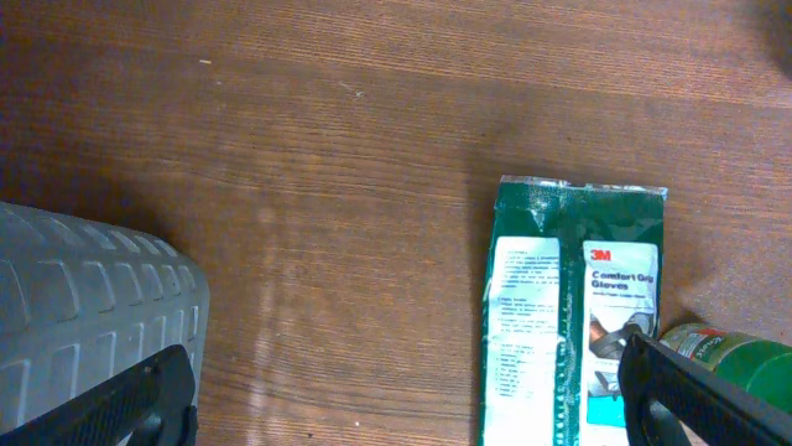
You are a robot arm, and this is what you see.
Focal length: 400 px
L/R offset to the green-lidded jar from the tips?
a: 206 mm to the right
b: 206 mm to the left
Answer:
a
Robot self-check: advance 430 mm in gripper direction; still short of the packet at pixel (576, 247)?
a: Yes
b: No
Answer:
b
find the forward offset of the green-lidded jar from the fingertips along the gripper's pointing direction
a: 59 mm
b: 103 mm
c: 180 mm
Answer:
b
Left/right offset of the packet with respect to the end effector?
a: 135 mm to the left
b: 135 mm to the right
Answer:
b
